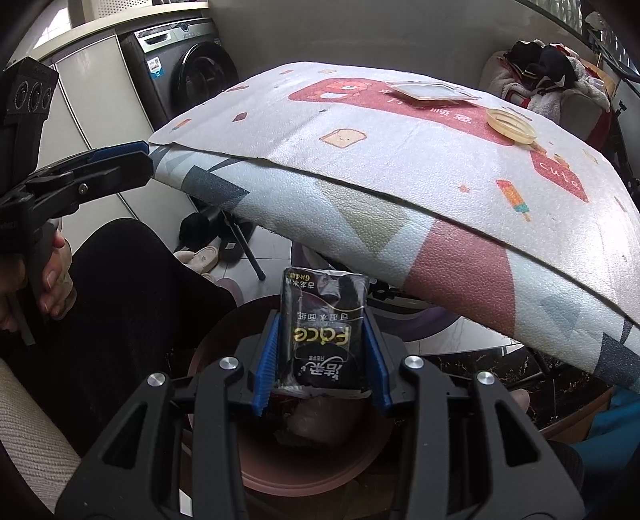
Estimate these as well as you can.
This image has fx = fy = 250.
<question>Could you figure out which of pixel <296, 329> and pixel <160, 354> is farther away?</question>
<answer>pixel <160, 354></answer>
<question>Does pixel <353, 103> appear closer to the camera than pixel <461, 297> in this picture?</question>
<answer>No.</answer>
<question>Can you tell how far pixel <371, 320> is from the camera, in centimeters? Leave out the unit.</question>
<answer>10.8</answer>
<question>Checking: how far is pixel <499, 159> from my camera right now, in centimeters? Leave out the unit.</question>
<answer>20.5</answer>
<question>What's the camera's distance to pixel <316, 300>, in centimeters? Leave out the unit.</question>
<answer>11.8</answer>
<question>Say how far pixel <316, 300> is from pixel <499, 159>. Give it in centimeters. Leave out the unit.</question>
<answer>25.5</answer>
<question>What distance separates pixel <296, 329> from pixel <160, 354>, in centimeters? Leave out the unit.</question>
<answer>22.1</answer>
